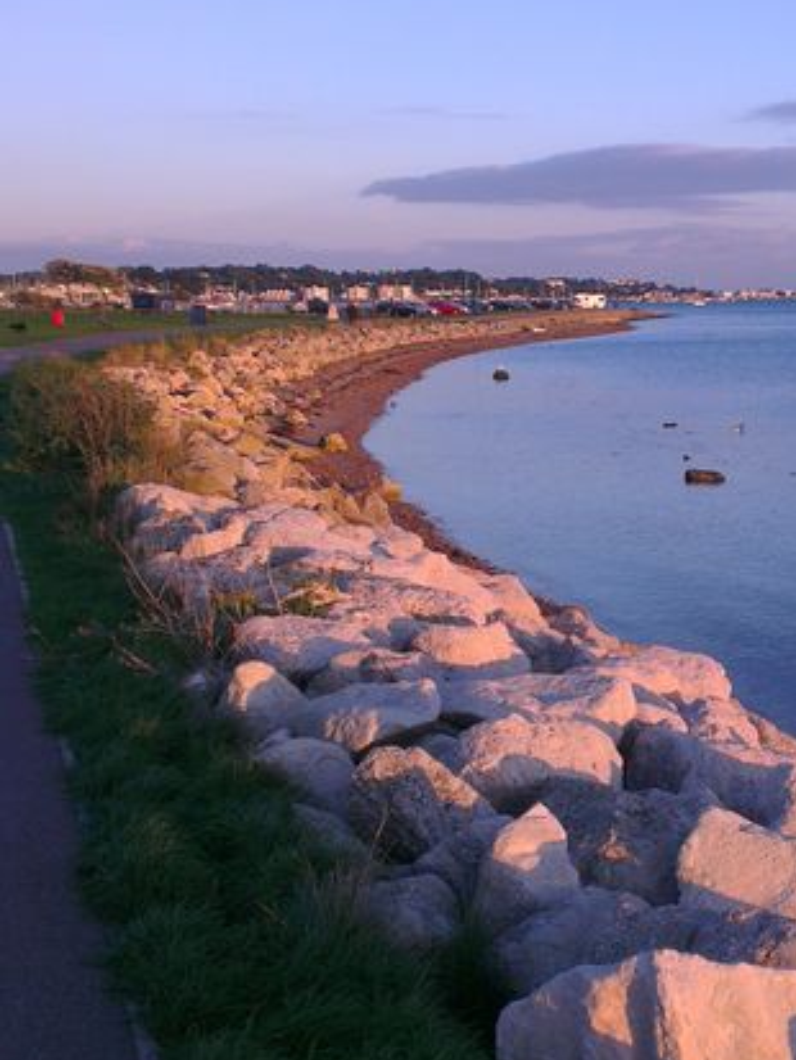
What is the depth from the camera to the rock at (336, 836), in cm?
724.6
